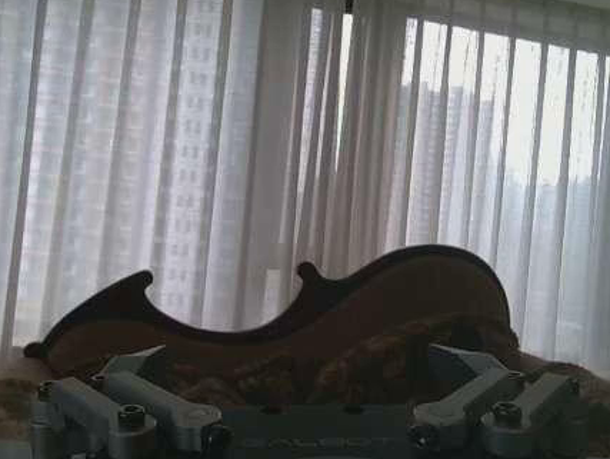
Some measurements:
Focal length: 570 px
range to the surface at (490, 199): 2.83m.
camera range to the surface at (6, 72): 2.23m.
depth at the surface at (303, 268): 1.97m.
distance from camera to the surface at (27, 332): 2.25m.
